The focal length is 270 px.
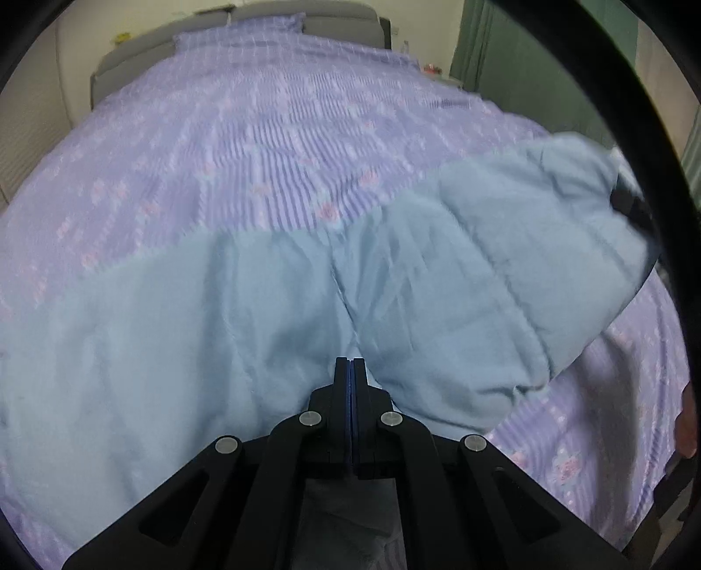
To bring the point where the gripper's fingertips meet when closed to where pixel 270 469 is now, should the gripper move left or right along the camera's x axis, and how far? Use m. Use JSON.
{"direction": "left", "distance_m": 0.020}

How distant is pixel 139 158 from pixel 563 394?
1.677 feet

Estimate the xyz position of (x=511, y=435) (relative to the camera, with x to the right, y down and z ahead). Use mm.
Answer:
(100, 83, 128)

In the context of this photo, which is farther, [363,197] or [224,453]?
[363,197]

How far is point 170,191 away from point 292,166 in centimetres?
12.3

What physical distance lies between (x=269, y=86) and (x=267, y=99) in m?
0.094

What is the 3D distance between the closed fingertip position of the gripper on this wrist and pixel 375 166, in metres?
0.209

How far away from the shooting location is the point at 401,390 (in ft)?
0.413

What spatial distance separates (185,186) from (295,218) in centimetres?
12.2

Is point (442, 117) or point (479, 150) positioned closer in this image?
point (479, 150)

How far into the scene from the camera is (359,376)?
10.9 cm

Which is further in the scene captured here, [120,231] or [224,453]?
[120,231]

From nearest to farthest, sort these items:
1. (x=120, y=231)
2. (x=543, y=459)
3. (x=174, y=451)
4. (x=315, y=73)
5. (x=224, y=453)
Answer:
(x=224, y=453) → (x=174, y=451) → (x=543, y=459) → (x=120, y=231) → (x=315, y=73)

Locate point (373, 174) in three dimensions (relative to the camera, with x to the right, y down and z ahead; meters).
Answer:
(0.025, -0.121, 0.243)

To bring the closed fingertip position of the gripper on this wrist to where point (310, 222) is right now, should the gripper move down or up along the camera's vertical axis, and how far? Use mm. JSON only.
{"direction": "up", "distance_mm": 93}

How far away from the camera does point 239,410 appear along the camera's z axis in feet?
0.351

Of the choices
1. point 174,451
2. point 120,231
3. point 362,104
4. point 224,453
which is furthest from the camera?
point 362,104

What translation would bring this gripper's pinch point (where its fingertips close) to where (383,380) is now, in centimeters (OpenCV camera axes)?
(1.8, 0.6, 0.0)

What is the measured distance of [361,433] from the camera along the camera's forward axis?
0.256 ft

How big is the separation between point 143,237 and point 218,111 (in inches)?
11.73

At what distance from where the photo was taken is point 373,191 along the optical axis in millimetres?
227

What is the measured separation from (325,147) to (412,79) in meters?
0.596

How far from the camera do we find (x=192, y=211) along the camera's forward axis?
0.189 m

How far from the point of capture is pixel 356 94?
383mm

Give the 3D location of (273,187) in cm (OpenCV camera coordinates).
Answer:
(-6.5, -9.7, 21.5)

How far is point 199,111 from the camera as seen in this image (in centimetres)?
32.4

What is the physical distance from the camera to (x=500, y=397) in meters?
0.114
